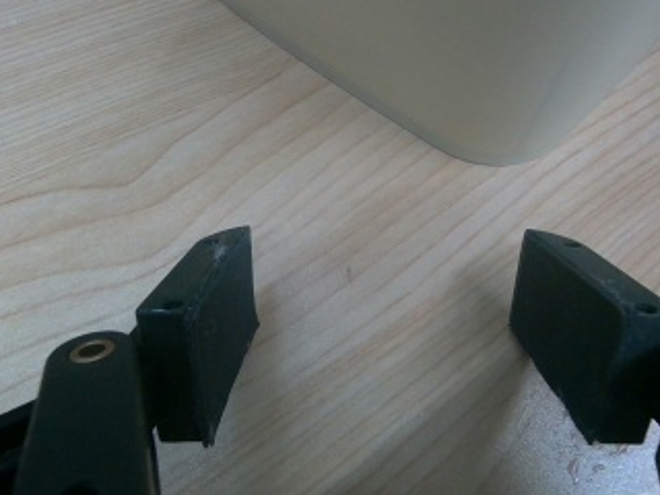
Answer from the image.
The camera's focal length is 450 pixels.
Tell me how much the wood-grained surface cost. The photo can't show its price.
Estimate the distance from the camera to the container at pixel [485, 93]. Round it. Approximately 11 centimetres.
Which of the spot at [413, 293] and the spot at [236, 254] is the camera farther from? The spot at [413, 293].
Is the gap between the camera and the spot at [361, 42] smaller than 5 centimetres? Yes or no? No.
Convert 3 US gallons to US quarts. 3 US gallons is 12 US quarts.
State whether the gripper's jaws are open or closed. Open, with nothing between them
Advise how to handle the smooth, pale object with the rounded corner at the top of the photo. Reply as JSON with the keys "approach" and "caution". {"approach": "move in slowly and find an edge that the jaws can hold", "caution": "avoid pushing it across the surface or squeezing it too hard"}
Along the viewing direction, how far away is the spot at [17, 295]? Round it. Approximately 11 centimetres.
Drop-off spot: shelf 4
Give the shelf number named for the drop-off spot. The drop-off spot is shelf 4.
